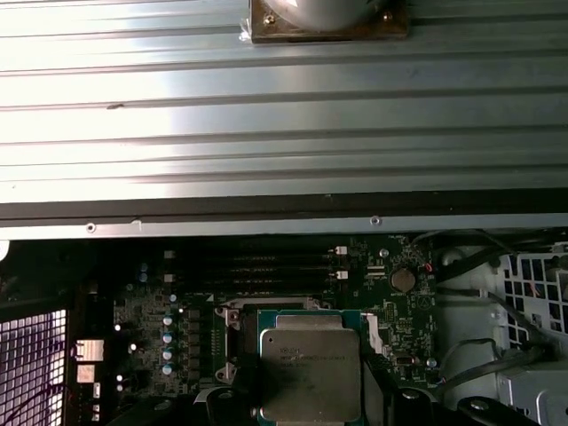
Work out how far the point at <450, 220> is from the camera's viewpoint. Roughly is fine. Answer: around 0.17 meters
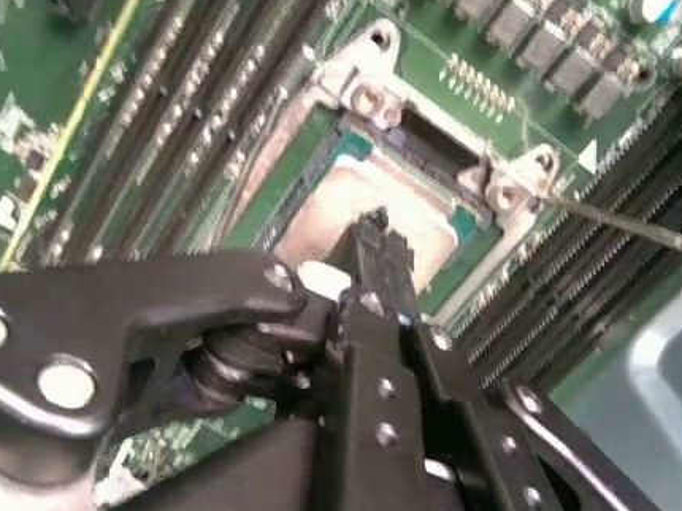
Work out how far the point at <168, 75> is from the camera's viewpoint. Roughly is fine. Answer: around 0.16 meters
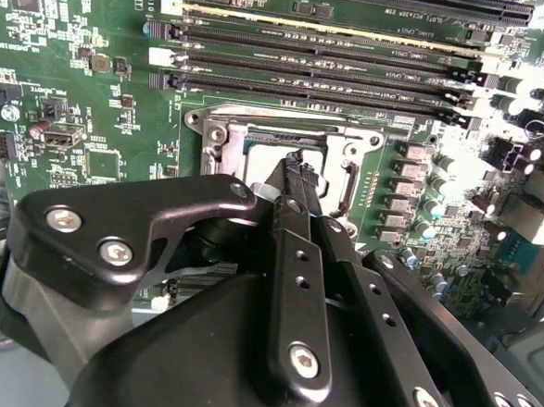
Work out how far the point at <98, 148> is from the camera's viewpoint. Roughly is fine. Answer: around 0.18 meters
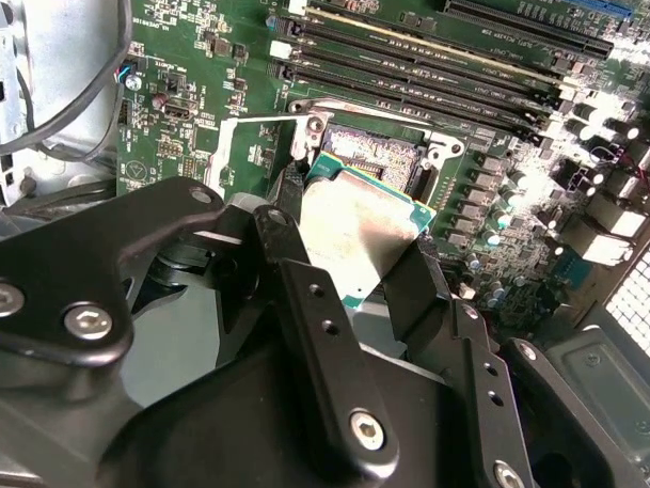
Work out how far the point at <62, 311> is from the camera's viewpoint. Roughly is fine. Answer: around 0.06 meters
